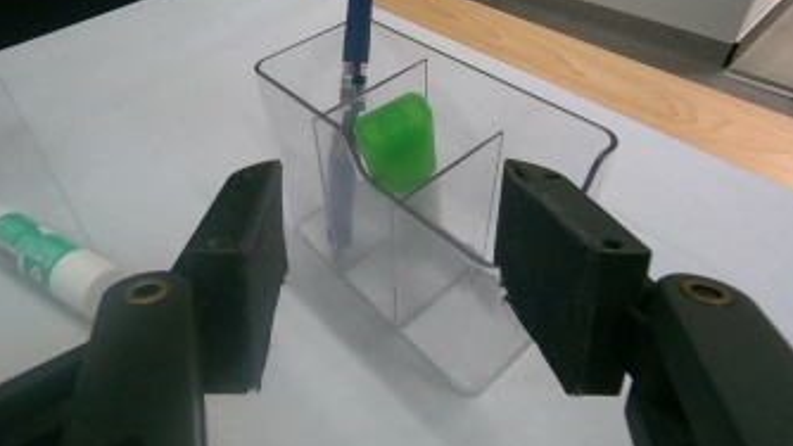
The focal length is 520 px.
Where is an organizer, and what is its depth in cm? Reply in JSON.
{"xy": [404, 243], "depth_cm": 17.8}
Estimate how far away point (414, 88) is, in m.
0.214
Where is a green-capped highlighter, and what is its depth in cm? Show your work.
Pixel: (392, 131)
Edge pixels: (367, 163), (433, 130)
Size in pixels = √((433 − 367)² + (163 − 130)²) = 74 px
Physical size ≈ 2.3 cm
Distance = focal length × physical size / size in pixels = 520 × 2.3 / 74 = 16.2 cm
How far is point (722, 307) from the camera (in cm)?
6.2
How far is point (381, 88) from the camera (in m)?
0.205
